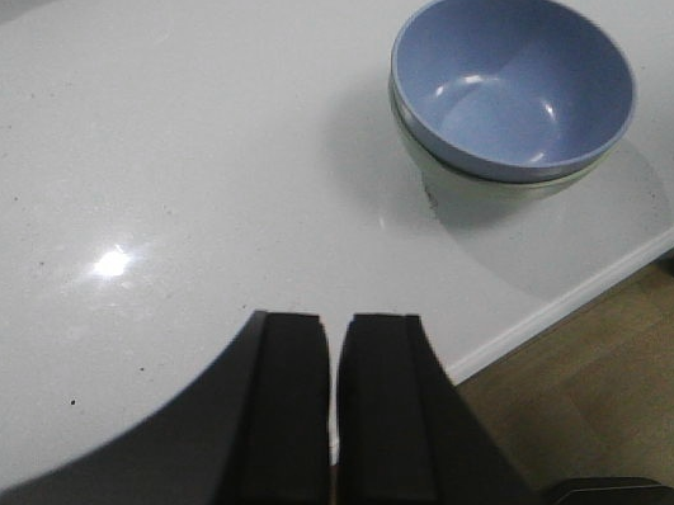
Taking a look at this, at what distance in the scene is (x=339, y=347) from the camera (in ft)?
1.125

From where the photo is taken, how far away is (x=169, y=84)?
0.430 meters

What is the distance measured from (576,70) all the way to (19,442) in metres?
0.372

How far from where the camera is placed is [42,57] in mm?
444

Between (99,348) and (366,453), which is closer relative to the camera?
(366,453)

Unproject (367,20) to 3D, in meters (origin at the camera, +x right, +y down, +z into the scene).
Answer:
(0.023, -0.172, 0.454)

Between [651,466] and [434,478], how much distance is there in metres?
1.094

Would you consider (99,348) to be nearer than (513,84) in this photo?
Yes

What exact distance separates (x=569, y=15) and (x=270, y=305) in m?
0.245

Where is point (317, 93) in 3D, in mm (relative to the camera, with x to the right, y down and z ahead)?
(-13, -110, 424)

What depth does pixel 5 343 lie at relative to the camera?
34.8 centimetres

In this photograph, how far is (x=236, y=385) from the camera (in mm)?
88

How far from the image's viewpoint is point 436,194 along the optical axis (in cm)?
38.5

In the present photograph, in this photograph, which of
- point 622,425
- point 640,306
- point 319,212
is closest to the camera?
point 319,212

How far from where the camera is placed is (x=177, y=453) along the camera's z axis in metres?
0.073

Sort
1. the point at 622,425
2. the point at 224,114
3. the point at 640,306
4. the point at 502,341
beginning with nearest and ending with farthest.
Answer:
the point at 502,341
the point at 224,114
the point at 622,425
the point at 640,306

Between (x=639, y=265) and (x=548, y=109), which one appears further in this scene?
(x=548, y=109)

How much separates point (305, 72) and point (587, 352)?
33.46 inches

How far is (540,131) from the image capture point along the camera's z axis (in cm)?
38.3

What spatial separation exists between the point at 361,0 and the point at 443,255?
221mm

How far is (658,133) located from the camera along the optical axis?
0.403m

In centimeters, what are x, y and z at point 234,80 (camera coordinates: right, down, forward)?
(-7.2, -12.0, 43.0)

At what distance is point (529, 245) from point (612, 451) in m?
0.792
